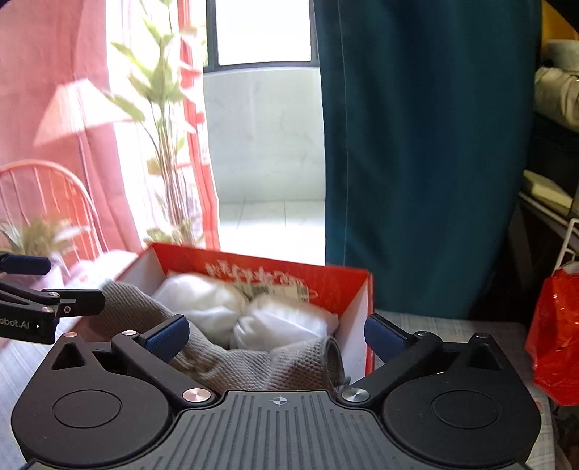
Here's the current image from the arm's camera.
the point at (292,60) range from camera - 1.53 m.
range to the point at (207,329) - 0.28 m.
farther from viewpoint the point at (405,233) vs the point at (431,418) - The point at (405,233).
the point at (305,161) depth from viewpoint - 1.86 m.
the point at (250,76) distance from lens - 1.54 m.
line length the point at (297,40) to the point at (305,161) - 0.92 m.
point-to-point distance the point at (250,76)–the point at (405,233) - 1.69 m.
sensor-to-point at (297,40) distance - 1.45 m.
